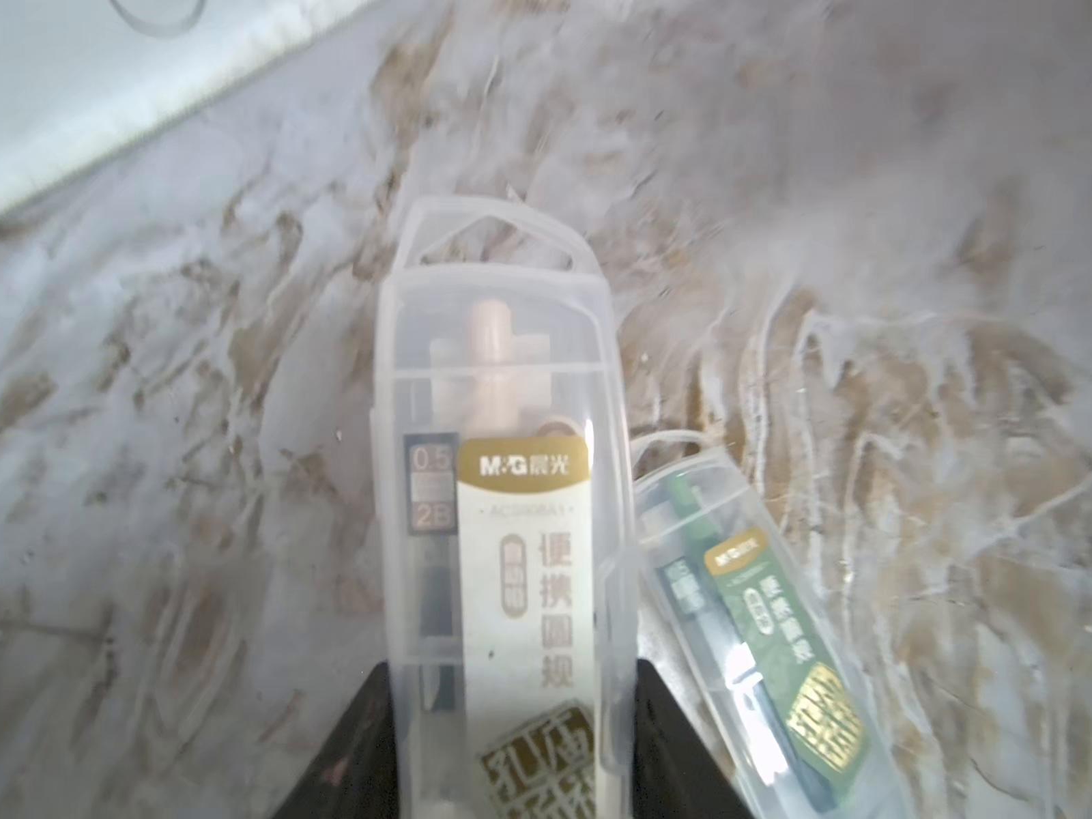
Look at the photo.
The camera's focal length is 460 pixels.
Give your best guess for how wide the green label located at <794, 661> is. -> 0.022 metres
